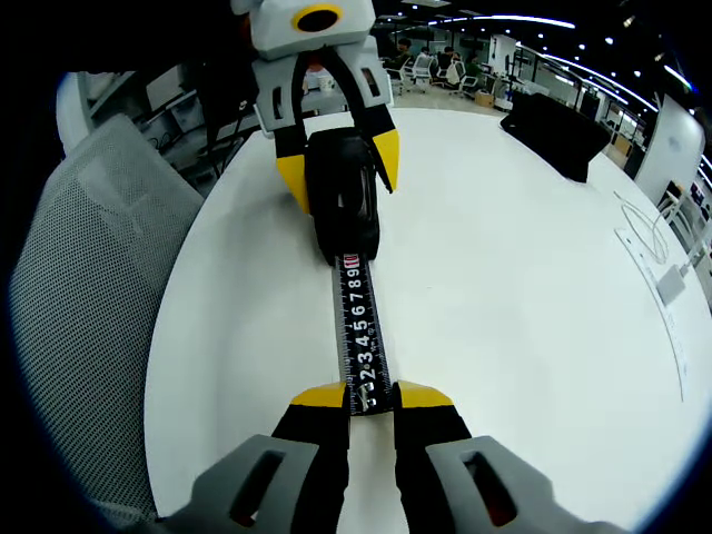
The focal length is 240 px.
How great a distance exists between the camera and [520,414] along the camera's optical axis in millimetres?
102

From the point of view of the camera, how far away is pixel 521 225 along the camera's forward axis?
0.20 meters

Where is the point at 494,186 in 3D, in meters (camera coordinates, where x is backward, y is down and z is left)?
(-0.237, -0.104, -0.154)

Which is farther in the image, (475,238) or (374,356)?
(475,238)

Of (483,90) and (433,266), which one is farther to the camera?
(483,90)

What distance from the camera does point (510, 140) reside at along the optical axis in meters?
0.34

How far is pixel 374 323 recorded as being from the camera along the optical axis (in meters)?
0.14

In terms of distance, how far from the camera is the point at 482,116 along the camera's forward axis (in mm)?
433

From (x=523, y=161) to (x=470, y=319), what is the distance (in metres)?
0.31

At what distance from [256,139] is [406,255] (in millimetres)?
417

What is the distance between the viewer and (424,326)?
14.4 cm

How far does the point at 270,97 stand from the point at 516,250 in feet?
0.75

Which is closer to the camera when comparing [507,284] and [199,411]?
[199,411]

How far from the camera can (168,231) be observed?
21.1cm

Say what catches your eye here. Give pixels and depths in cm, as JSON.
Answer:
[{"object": "blade", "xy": [359, 322], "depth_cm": 13.8}]

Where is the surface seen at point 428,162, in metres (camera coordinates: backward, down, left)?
(-0.267, -0.140, -0.081)

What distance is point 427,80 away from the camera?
3.48m

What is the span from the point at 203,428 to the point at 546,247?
32.0 centimetres
